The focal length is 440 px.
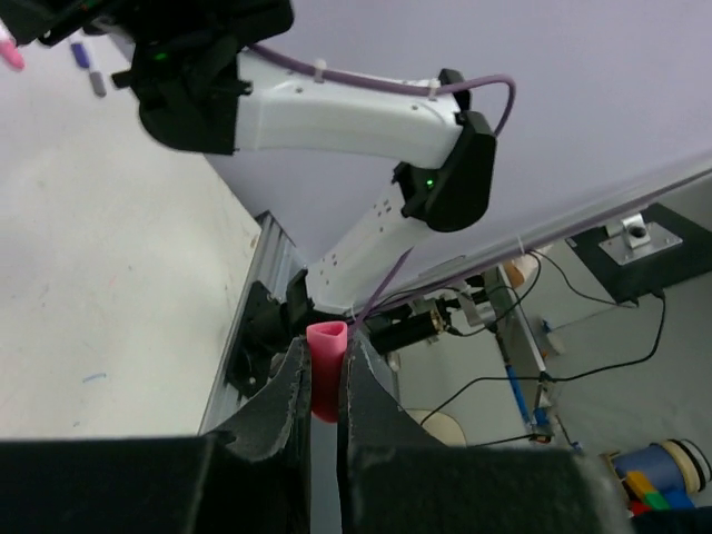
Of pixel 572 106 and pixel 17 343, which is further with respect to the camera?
pixel 572 106

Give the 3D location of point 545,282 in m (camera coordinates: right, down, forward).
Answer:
(1.016, 0.064, 2.404)

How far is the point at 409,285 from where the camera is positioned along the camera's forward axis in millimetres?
897

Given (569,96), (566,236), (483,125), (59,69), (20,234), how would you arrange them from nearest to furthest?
(483,125) → (20,234) → (59,69) → (569,96) → (566,236)

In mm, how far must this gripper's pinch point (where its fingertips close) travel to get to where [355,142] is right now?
220

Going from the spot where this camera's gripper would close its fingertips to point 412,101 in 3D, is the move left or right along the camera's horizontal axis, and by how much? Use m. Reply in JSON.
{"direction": "right", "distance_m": 0.046}

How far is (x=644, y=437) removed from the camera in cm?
212.0

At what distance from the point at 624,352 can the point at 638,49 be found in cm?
215.9

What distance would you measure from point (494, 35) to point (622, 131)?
29.5 centimetres

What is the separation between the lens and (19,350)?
34.6 centimetres

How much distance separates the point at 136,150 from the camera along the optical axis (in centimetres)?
57.3

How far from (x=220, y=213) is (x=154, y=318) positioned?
26.3 cm

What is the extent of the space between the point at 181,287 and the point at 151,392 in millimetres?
148

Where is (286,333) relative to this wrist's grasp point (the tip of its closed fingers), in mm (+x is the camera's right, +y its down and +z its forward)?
(-97, 62, 448)

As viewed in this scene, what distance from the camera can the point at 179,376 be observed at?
0.49 metres

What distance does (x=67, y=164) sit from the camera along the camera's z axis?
46.1cm

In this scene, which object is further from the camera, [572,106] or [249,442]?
[572,106]

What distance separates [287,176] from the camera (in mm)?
816

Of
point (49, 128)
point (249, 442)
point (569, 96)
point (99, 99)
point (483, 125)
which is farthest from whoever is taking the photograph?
point (569, 96)

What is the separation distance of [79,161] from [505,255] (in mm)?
702

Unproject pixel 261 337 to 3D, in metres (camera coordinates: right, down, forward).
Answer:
(-0.141, 0.094, 0.606)

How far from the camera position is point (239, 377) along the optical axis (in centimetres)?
57.0

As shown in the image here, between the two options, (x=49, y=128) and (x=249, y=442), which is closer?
(x=249, y=442)

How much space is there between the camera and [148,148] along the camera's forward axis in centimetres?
60.0

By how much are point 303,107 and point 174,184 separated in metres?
0.40

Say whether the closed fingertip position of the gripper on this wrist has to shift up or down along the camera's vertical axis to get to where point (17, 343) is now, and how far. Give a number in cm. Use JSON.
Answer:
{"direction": "down", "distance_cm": 3.4}

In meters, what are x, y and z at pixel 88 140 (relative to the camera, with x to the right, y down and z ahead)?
(-0.322, -0.152, 0.503)
